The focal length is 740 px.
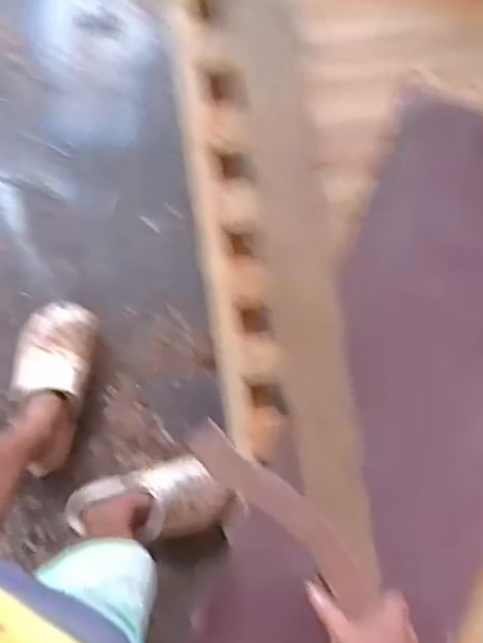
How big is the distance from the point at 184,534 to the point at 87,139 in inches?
29.32

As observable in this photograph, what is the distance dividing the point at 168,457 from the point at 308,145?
0.747 m

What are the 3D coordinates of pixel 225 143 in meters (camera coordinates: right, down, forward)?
(-0.018, -0.213, 0.910)

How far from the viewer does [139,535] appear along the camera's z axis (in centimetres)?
132.8

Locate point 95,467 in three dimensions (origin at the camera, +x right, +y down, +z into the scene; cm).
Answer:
(-27.8, 28.1, 142.0)

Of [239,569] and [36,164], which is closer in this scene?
[239,569]

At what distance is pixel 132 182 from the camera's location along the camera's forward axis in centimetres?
140.5

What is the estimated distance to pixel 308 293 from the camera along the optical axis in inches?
33.46

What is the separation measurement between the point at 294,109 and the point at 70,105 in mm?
694

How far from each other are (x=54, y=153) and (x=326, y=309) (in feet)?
2.553

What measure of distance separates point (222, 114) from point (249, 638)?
63.5cm

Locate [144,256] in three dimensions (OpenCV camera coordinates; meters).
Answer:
(-0.180, -0.121, 1.412)

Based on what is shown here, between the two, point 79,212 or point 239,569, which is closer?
point 239,569

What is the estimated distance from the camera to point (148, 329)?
138.4 centimetres

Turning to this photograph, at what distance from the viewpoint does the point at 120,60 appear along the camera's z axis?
1.390 meters

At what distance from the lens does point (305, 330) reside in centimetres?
85.1

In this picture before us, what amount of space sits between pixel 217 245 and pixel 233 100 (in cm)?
17.0

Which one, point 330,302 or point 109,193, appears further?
point 109,193

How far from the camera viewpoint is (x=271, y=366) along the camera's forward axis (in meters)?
0.890

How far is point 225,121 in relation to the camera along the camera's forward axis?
35.97 inches

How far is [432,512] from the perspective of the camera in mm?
829
